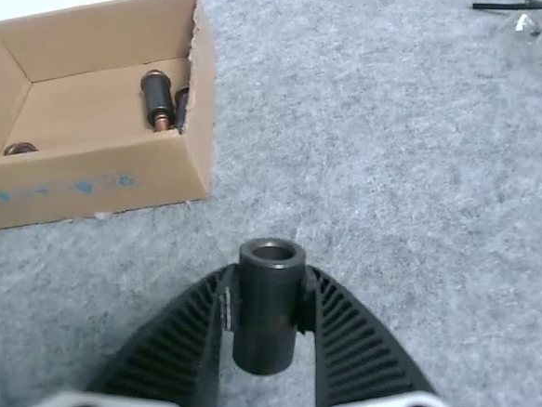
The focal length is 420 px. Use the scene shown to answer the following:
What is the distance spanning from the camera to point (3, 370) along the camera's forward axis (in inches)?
7.86

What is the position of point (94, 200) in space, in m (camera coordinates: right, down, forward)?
(-0.097, -0.002, 0.237)

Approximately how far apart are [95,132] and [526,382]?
0.28m

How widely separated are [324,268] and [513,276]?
8.5 centimetres

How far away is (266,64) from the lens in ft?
1.02

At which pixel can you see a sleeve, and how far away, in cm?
[266, 313], 12.3 cm

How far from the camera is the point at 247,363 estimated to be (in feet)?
0.43

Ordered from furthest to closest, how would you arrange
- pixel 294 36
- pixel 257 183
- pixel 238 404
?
pixel 294 36, pixel 257 183, pixel 238 404

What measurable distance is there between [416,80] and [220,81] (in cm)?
13.8

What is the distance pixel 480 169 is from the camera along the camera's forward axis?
0.732 feet

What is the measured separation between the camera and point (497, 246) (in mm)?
194

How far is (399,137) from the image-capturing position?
24.7cm

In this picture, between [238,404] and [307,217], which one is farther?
[307,217]

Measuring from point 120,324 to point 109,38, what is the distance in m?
0.22

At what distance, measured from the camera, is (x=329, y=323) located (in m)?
0.10

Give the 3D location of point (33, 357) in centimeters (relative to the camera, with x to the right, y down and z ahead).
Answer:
(-11.0, 7.1, 20.1)

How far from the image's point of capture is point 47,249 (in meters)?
0.24

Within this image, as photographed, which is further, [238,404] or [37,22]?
[37,22]
